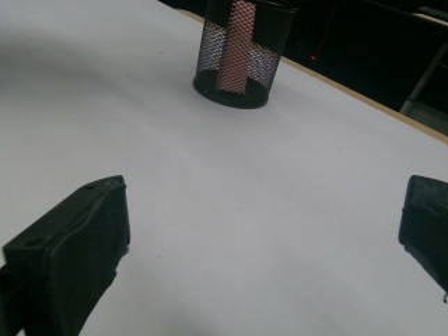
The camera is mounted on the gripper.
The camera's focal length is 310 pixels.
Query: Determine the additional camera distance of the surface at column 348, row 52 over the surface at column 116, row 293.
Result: Around 1529 millimetres, I think.
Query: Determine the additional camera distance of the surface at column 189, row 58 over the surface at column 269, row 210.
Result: Around 197 millimetres, I think.
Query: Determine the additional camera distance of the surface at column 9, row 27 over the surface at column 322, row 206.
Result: Around 127 millimetres, I think.
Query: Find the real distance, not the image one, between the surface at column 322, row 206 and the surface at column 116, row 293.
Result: 142 millimetres or so.
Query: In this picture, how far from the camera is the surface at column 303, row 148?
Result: 269 millimetres or so.
